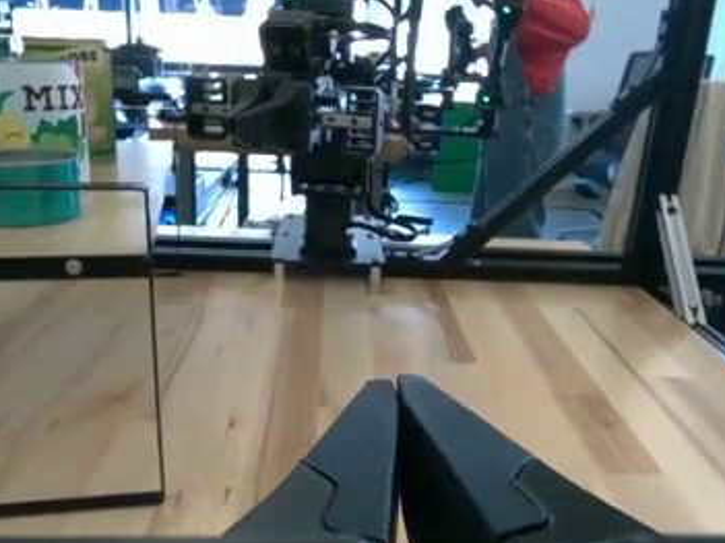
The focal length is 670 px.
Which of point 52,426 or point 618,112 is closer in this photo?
point 52,426

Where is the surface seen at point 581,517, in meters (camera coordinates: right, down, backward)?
(0.020, 0.023, -0.062)

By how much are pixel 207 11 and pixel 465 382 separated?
3577 mm

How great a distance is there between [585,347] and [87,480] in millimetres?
429

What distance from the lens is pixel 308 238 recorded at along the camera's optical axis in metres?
0.76

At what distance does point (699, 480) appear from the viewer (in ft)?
1.39

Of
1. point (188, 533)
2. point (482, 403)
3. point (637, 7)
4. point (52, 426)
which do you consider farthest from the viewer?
point (637, 7)

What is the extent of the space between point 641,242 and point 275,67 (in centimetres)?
45.2

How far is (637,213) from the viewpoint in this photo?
764mm

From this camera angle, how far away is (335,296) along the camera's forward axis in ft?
2.30

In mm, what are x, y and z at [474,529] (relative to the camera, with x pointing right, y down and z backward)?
(11, 26, -67)

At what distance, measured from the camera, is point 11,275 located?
0.31 m

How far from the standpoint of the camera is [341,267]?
2.478 ft

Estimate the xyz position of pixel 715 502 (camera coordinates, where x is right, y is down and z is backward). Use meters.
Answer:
(0.209, 0.138, -0.402)

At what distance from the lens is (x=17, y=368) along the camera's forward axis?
50.9cm

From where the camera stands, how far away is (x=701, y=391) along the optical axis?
54.0 cm

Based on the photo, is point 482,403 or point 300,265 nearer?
point 482,403

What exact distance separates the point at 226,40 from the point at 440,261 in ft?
10.83

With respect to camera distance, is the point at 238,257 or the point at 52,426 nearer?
the point at 52,426

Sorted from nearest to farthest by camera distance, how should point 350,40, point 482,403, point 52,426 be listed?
point 52,426, point 482,403, point 350,40

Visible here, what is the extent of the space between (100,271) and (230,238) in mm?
496

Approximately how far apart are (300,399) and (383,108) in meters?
0.26

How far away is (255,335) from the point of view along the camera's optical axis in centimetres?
59.7
